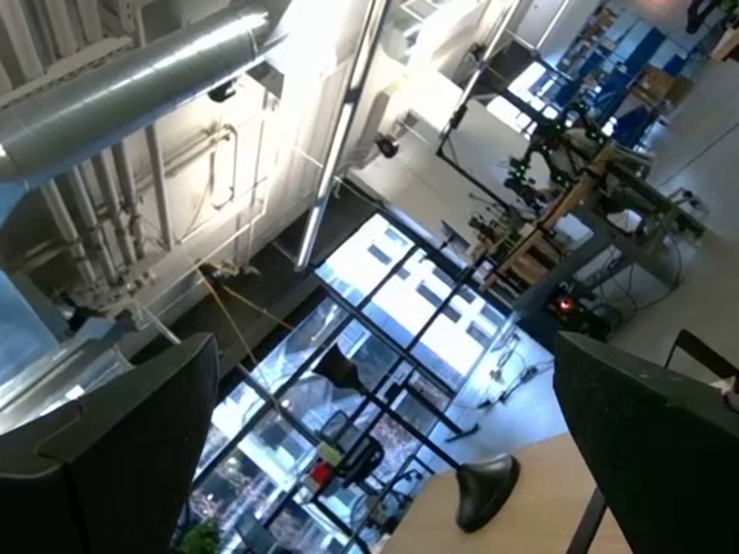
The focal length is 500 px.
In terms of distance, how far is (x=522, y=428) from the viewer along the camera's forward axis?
11.217 feet

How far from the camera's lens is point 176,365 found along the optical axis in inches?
3.39

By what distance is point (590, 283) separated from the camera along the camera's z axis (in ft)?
11.798

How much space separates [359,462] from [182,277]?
2.154 metres

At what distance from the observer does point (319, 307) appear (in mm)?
4907

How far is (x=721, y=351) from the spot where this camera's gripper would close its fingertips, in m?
2.643

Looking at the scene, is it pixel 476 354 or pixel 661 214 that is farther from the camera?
pixel 476 354

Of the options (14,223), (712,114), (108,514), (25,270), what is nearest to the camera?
(108,514)

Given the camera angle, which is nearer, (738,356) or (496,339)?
(738,356)

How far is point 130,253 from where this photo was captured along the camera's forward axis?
3.625 meters

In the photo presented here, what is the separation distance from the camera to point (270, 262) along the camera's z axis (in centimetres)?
506.1

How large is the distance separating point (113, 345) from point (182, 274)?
0.866 m

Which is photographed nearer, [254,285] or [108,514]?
[108,514]

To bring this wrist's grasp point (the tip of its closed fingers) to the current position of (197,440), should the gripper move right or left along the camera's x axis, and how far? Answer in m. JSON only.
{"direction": "left", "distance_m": 0.038}

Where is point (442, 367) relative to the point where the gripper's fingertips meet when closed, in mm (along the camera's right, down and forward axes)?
(673, 824, 4616)

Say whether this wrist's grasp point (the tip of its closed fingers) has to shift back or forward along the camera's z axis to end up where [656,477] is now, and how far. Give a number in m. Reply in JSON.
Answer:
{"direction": "back", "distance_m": 0.030}

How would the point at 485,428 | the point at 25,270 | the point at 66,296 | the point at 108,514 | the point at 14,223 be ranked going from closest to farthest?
the point at 108,514 → the point at 14,223 → the point at 25,270 → the point at 66,296 → the point at 485,428

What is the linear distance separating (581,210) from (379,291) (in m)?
2.096

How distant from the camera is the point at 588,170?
11.216 ft

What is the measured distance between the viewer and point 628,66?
4809mm

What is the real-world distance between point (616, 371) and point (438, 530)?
40.2 centimetres

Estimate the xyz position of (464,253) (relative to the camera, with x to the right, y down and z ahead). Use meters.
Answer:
(0.899, -0.229, 4.839)

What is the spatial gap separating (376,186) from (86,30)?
3.136 metres

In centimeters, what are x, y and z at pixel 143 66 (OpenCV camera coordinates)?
(-94.2, -87.7, 203.7)

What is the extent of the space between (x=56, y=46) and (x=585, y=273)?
3.493 meters

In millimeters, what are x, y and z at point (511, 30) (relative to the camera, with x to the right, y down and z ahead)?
(1425, -2480, 5053)

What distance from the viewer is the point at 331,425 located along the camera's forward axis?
424.8 cm
